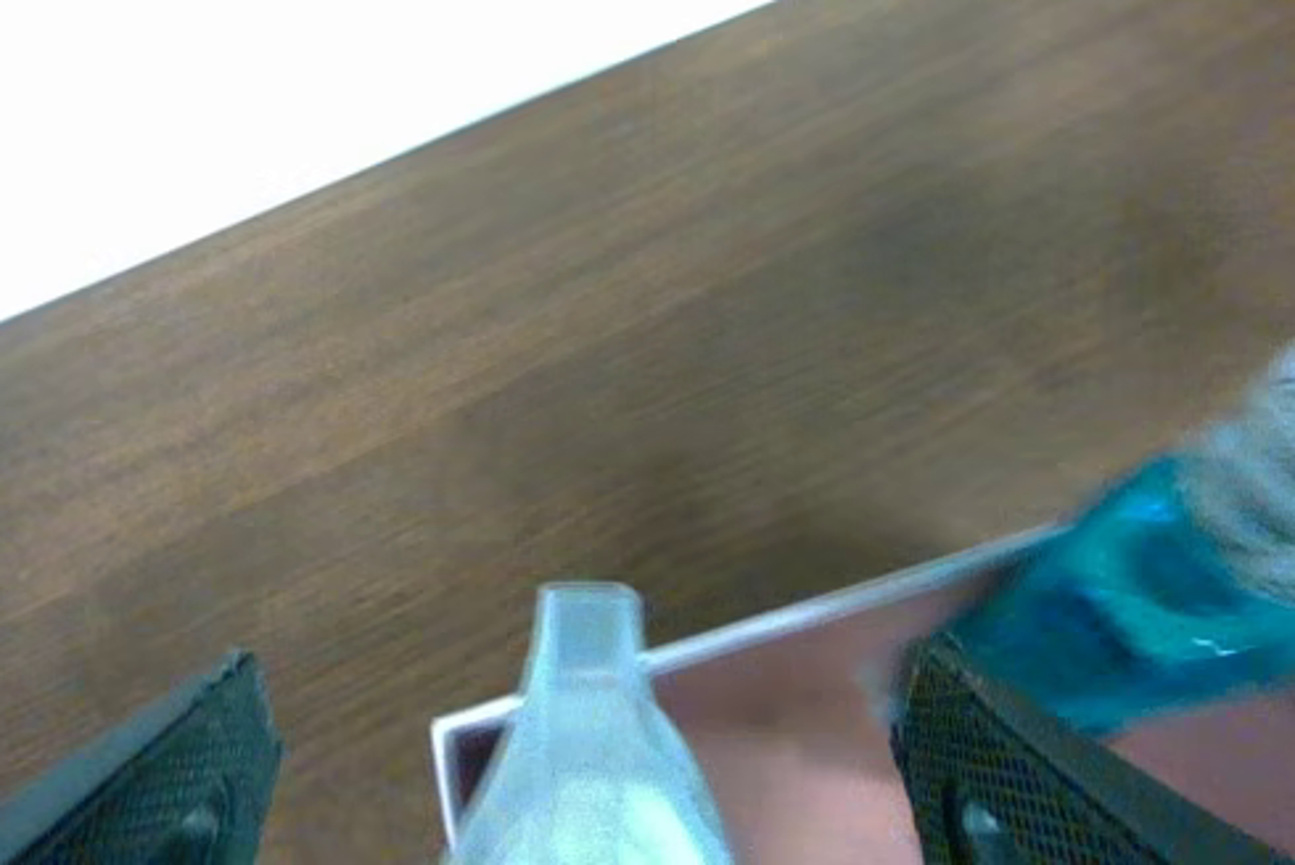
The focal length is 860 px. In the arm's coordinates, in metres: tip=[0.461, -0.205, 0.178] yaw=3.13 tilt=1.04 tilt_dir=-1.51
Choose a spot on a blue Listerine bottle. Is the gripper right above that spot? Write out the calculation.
Blue Listerine bottle: pixel (1182, 604)
Spot straight below the gripper: (664, 850)
Error right in the image ≈ 0.090 m
Error up in the image ≈ 0.023 m
Image right, in the arm's axes = (cos(yaw), sin(yaw)) = (cos(3.13), sin(3.13)) = (-1.000, 0.012)
Image up, in the arm's axes = (-sin(yaw), cos(yaw)) = (-0.012, -1.000)
Move = error right * image right + error up * image up = 0.090 * (-1.000, 0.012) + 0.023 * (-0.012, -1.000) = (-0.090, -0.022) m
Target = tip + move = (0.461, -0.205) + (-0.090, -0.022) = (0.371, -0.227) m
Length of the move = sqrt((-0.090)^2 + (-0.022)^2) = 0.093 m
Lined up (within 0.02 m)? 0.093 >= 0.02, so no
